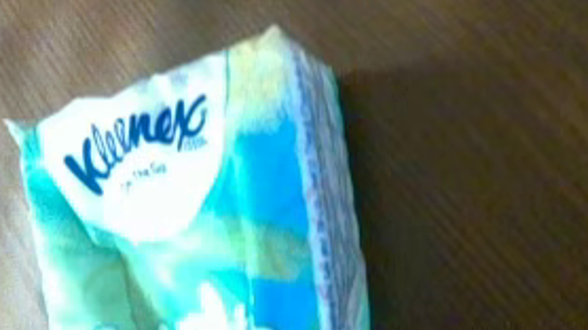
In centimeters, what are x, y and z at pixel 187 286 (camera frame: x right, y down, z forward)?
(-1.4, 1.6, 9.1)

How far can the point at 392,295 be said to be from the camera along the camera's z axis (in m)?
0.108

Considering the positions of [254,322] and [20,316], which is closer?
[254,322]

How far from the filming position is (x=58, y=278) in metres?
0.101

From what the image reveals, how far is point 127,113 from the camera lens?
94 millimetres

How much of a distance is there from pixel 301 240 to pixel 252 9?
2.31 inches

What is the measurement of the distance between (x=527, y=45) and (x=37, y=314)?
115mm

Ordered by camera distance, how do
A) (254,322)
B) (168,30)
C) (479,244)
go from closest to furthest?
1. (254,322)
2. (479,244)
3. (168,30)

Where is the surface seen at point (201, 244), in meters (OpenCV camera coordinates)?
(-0.012, 0.010, 0.089)

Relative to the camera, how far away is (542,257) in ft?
0.318

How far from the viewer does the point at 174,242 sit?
92 mm

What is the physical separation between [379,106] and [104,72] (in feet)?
0.211

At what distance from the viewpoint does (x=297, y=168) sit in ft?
0.272

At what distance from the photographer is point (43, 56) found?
0.156m

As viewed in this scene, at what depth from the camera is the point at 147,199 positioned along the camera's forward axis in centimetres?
9.3

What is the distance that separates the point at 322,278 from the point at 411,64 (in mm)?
43

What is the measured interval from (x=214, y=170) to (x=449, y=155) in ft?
0.124

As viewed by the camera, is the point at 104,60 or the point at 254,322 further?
the point at 104,60

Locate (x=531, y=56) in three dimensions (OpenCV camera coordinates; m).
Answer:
(0.034, -0.016, 0.099)

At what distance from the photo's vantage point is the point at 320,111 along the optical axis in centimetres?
9.3

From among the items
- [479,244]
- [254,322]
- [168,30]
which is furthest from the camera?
[168,30]

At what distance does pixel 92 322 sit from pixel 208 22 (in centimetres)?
6.1

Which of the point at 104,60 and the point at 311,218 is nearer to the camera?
the point at 311,218
